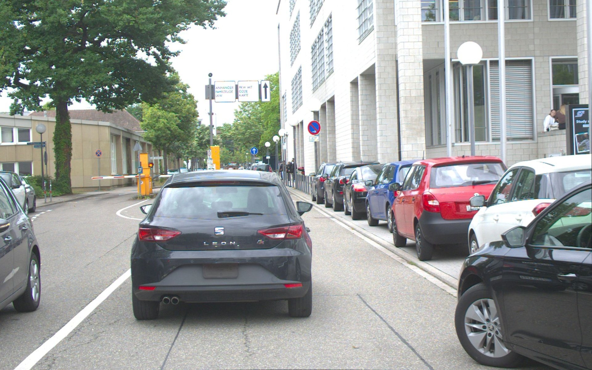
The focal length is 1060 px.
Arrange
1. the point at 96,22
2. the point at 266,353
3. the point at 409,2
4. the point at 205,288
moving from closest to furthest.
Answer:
1. the point at 266,353
2. the point at 205,288
3. the point at 409,2
4. the point at 96,22

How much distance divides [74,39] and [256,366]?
176 ft

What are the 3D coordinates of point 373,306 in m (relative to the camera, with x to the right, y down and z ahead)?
(0.83, 1.30, 10.97)

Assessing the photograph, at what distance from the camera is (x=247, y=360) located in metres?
8.06

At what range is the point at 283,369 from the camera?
7.65 metres

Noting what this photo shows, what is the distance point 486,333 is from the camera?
767 cm

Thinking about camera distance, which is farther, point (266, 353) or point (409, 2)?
point (409, 2)

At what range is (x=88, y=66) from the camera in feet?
186

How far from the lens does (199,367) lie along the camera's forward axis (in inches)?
302

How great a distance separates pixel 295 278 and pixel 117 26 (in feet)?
165

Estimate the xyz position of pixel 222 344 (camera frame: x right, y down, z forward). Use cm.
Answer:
(-59, 133, 865)

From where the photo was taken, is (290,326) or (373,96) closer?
(290,326)

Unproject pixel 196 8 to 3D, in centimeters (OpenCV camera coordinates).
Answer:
(-576, -1016, 6236)

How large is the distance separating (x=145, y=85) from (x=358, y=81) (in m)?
19.2

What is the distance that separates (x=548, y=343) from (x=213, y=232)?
3436 mm

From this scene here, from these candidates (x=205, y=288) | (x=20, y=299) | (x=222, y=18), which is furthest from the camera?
(x=222, y=18)

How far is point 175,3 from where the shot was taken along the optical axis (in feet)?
190

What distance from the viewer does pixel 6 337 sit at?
904 cm

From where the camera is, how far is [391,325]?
9.70 metres

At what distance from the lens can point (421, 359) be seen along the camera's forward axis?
805 centimetres

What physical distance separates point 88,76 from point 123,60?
6.47 meters

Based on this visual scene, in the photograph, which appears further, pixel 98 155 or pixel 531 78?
pixel 98 155

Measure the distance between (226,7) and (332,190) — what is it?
30.6 metres
